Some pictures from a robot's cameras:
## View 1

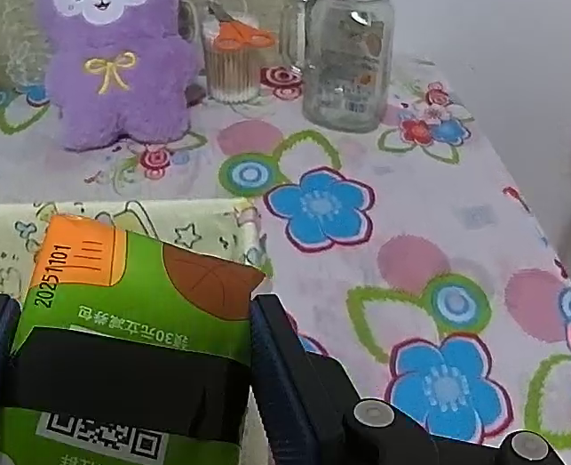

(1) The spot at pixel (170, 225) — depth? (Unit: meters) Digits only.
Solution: 0.273
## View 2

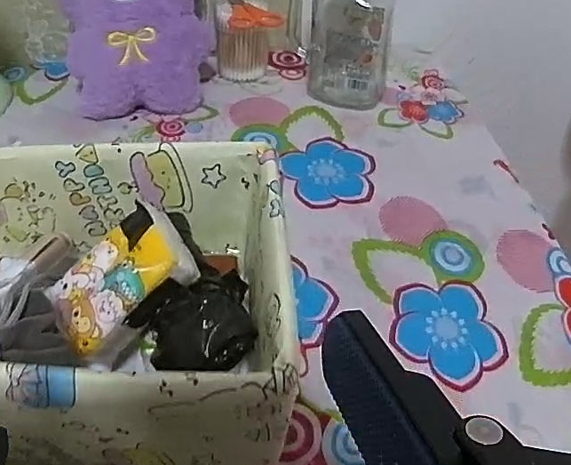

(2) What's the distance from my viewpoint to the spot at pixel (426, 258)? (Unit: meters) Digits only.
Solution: 0.386
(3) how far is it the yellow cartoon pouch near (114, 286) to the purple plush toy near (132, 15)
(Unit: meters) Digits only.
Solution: 0.303
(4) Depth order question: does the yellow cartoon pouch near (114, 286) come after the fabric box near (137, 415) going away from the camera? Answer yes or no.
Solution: yes
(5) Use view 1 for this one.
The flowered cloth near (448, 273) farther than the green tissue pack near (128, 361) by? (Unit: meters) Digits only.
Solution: 0.275
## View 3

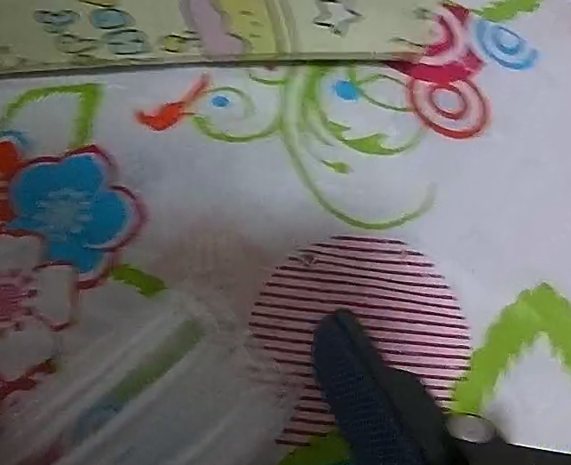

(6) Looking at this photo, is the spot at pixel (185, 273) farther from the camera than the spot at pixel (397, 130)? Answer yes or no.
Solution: no
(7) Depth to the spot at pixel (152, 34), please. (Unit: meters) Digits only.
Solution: 0.157
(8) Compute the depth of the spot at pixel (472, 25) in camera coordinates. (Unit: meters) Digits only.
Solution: 0.202
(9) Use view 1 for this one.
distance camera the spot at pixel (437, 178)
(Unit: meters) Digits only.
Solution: 0.450
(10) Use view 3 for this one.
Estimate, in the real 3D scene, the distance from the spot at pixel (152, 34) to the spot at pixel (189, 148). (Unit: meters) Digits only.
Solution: 0.038
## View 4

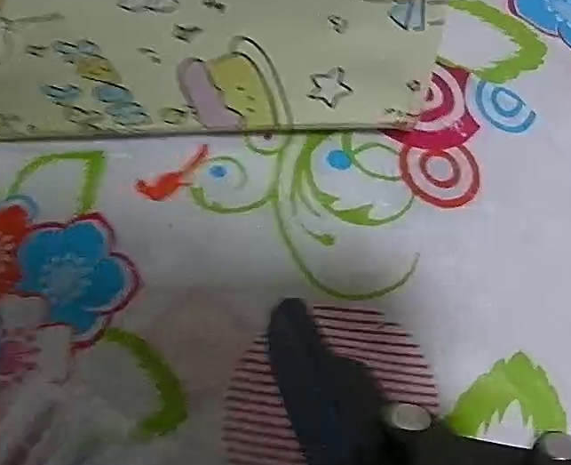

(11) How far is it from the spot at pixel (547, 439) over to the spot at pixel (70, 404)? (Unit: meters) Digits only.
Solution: 0.117
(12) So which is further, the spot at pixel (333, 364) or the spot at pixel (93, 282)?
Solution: spot at pixel (93, 282)
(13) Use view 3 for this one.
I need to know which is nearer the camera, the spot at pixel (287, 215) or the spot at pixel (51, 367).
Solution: spot at pixel (51, 367)
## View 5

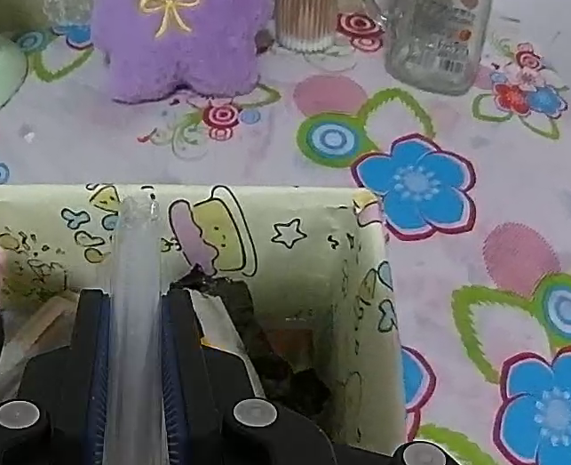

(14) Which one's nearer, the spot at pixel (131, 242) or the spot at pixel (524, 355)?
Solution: spot at pixel (131, 242)
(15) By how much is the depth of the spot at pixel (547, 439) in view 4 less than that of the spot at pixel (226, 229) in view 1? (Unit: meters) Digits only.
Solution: 0.196
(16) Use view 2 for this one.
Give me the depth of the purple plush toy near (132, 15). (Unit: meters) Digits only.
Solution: 0.450
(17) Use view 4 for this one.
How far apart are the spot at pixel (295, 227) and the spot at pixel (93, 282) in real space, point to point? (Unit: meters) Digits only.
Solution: 0.064
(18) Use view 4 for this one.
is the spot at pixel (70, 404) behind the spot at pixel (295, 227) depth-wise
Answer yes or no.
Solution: no
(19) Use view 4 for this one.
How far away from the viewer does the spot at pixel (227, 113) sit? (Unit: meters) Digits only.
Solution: 0.176
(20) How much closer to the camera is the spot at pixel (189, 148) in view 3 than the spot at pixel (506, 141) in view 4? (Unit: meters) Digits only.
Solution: 0.037
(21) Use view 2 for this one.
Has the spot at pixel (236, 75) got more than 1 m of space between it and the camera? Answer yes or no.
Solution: no
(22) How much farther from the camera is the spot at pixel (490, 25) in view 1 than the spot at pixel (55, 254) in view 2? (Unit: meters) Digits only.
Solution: 0.298
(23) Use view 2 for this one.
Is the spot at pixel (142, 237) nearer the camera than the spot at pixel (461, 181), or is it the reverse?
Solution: spot at pixel (142, 237)
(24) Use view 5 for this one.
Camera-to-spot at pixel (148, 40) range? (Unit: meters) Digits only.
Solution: 0.363
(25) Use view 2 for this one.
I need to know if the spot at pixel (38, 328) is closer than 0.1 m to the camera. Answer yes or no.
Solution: no
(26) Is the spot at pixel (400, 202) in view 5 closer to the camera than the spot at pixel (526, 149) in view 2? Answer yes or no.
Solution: yes
